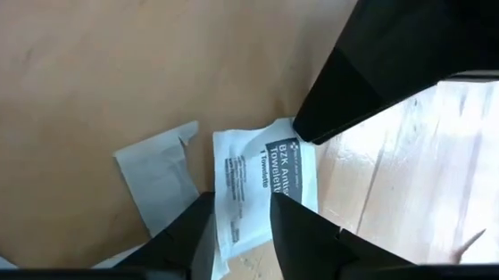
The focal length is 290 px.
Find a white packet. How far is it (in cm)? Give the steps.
Pixel: (265, 160)
Endpoints: (259, 129), (271, 238)
Size in pixels = √((271 − 259)² + (238 − 129)²) = 110 px
Real size ≈ 4.5 cm
Distance = focal length × real size ÷ size in pixels = 290 × 4.5 ÷ 110 = 11.9 cm
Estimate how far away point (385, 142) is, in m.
0.164
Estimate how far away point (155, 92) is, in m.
0.094
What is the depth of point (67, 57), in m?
0.081
